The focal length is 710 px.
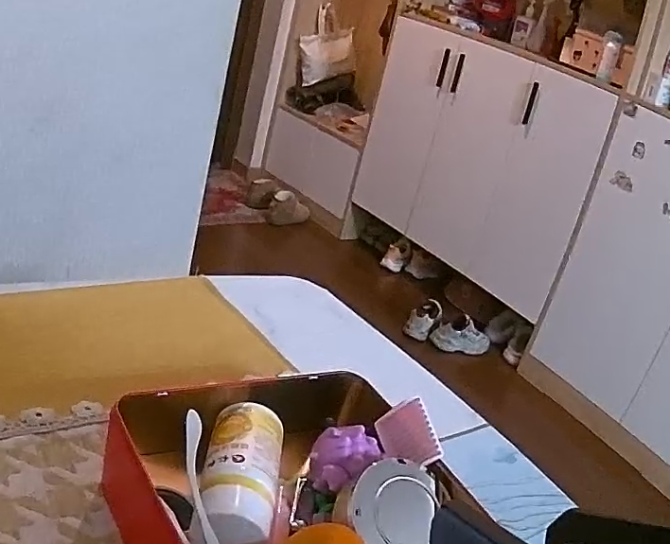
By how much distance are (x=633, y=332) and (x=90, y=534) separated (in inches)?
76.60

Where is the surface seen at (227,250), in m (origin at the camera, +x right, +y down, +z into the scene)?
(-0.401, -0.083, 2.641)

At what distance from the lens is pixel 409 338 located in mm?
2356

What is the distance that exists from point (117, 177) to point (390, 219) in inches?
61.25

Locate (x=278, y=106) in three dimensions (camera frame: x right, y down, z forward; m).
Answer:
(-0.245, -0.770, 3.231)

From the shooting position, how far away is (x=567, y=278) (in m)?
2.18

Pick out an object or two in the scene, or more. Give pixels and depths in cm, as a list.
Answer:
- white bottle (240,476): 38.0 cm
- pink comb (411,429): 44.1 cm
- white spoon (207,514): 35.4 cm
- purple toy (344,452): 42.9 cm
- round metal lid (394,509): 39.4 cm

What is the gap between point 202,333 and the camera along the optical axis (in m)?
0.60

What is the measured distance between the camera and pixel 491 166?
7.750ft

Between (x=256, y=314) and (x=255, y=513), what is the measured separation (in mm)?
319

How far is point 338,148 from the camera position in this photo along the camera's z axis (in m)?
2.96

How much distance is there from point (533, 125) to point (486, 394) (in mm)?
873

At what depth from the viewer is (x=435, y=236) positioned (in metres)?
2.59

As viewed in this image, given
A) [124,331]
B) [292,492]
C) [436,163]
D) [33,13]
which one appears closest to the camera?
[292,492]

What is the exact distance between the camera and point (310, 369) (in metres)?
0.61

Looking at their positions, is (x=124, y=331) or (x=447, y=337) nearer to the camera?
(x=124, y=331)

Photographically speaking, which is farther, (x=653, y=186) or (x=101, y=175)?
(x=653, y=186)

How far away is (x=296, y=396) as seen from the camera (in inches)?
18.74
